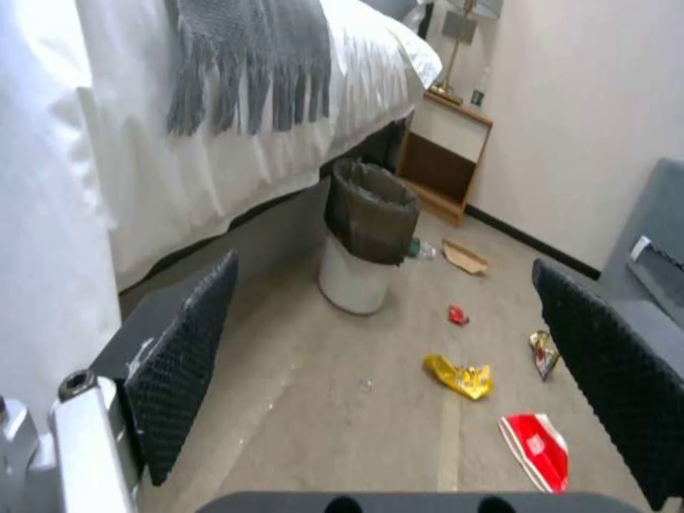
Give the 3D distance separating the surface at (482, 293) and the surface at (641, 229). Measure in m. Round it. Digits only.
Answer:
1.0
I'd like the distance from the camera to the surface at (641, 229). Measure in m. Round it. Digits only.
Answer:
1.6
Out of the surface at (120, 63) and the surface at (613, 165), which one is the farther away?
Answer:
surface at (613, 165)
